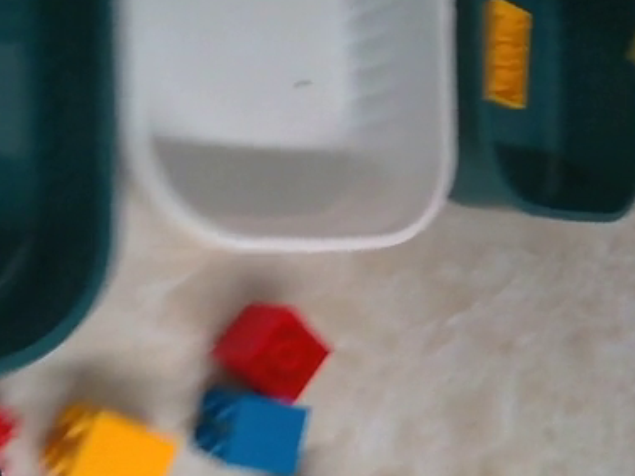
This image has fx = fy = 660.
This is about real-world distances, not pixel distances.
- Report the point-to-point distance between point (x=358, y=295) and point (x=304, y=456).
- distance from point (x=358, y=295) to point (x=304, y=456) is roughly 3.6 inches
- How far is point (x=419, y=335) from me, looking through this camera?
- The estimated depth of point (x=419, y=335) from the camera is 15.6 inches.
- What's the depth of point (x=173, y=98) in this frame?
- From where the picture was taken, point (x=173, y=98) is about 12.2 inches away.
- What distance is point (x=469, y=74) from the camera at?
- The estimated depth of point (x=469, y=74) from the camera is 13.7 inches.
